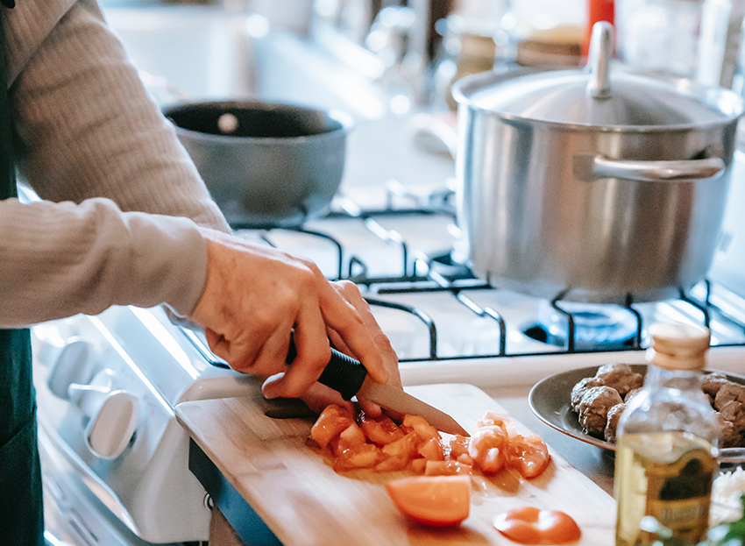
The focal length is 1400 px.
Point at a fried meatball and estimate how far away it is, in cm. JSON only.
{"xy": [620, 377], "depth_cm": 106.8}
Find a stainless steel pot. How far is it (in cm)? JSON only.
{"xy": [264, 157], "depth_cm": 134.2}
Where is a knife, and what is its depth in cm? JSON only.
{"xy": [375, 391], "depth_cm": 105.8}
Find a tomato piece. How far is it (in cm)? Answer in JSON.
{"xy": [432, 499], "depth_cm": 92.1}
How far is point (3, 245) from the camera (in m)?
0.939
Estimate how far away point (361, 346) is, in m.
1.057
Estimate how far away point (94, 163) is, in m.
1.170
